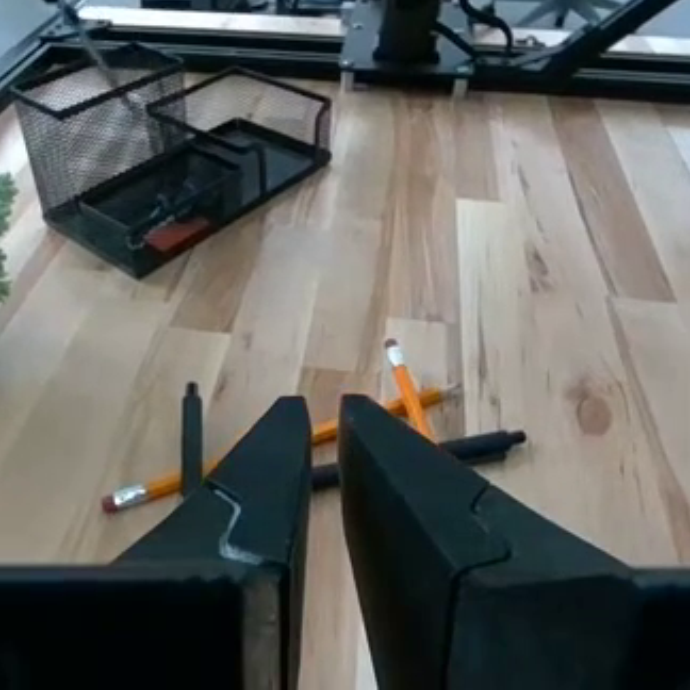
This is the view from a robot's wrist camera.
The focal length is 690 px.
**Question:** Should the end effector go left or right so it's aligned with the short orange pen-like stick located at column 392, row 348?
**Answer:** right

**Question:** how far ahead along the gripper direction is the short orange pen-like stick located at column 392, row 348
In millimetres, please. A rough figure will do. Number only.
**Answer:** 260

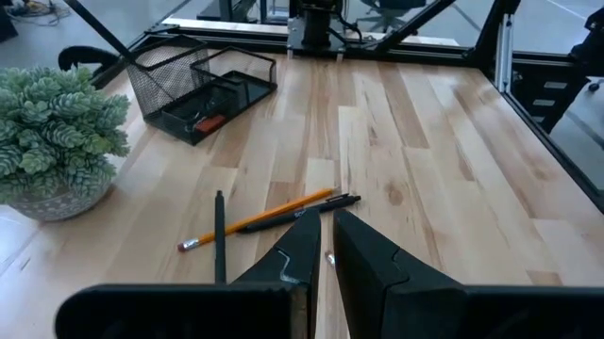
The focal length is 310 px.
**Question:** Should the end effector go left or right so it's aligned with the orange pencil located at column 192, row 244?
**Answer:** left

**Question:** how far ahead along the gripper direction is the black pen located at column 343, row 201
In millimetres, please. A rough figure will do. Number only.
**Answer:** 223

